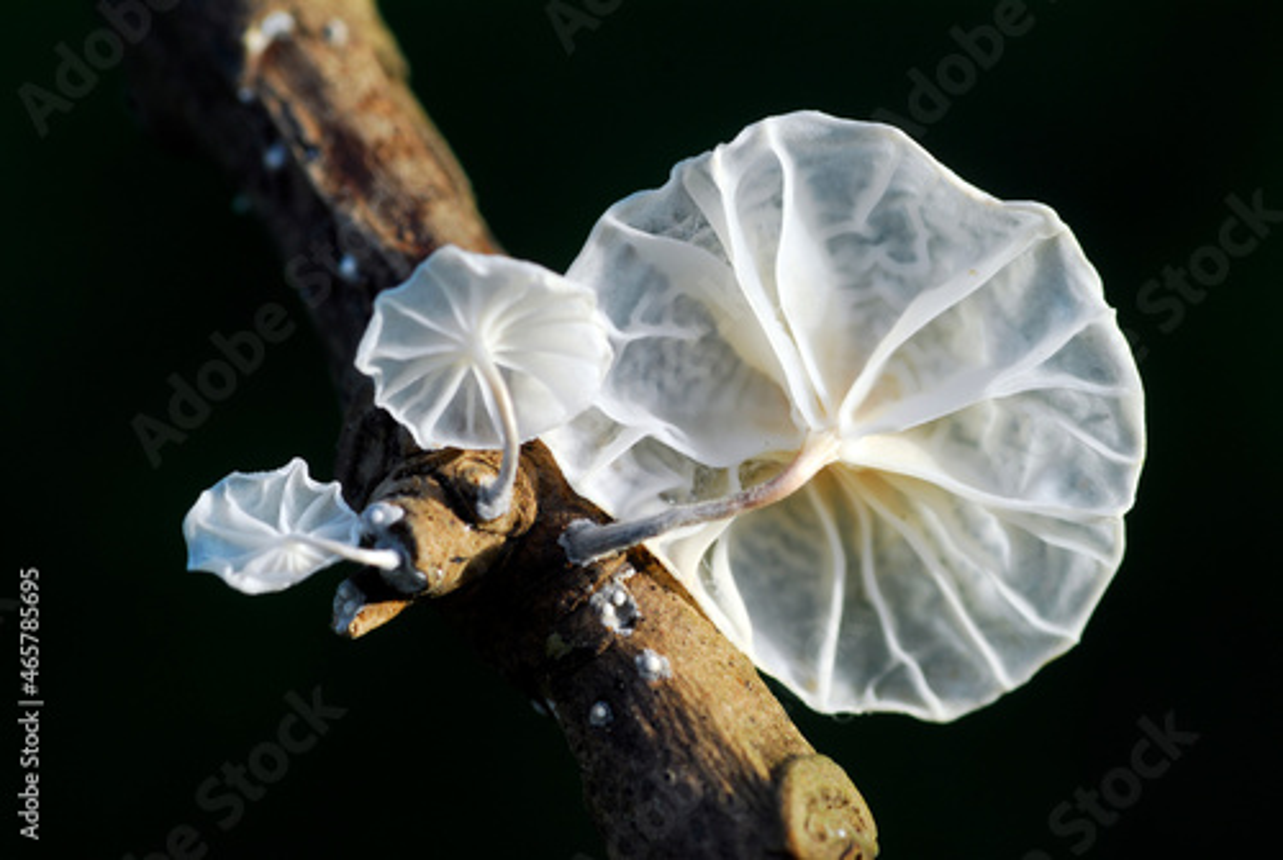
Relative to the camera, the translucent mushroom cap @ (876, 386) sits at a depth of 64mm.
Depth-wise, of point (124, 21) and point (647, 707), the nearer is point (647, 707).
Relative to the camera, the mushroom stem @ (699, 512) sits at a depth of 61mm.
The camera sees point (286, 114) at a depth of 75mm.
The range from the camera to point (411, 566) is 59mm.
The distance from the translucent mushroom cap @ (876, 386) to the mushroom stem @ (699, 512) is 8mm.
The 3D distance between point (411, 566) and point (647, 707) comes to 9mm.
